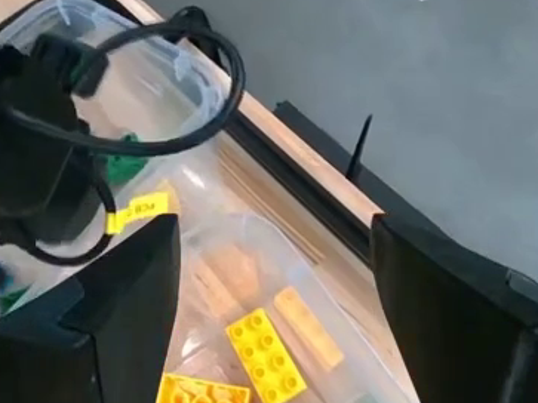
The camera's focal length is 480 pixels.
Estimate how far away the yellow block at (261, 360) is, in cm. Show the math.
Actual span ≈ 3.2 cm
Opposite edges: (247, 369), (284, 348)
Apparent span = √((284 - 247)² + (369 - 348)²) = 43 px
Distance = focal length · actual span / apparent span = 480 · 3.2 / 43 = 35.7 cm
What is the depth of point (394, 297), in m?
0.093
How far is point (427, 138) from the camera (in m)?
1.379
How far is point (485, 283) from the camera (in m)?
0.071
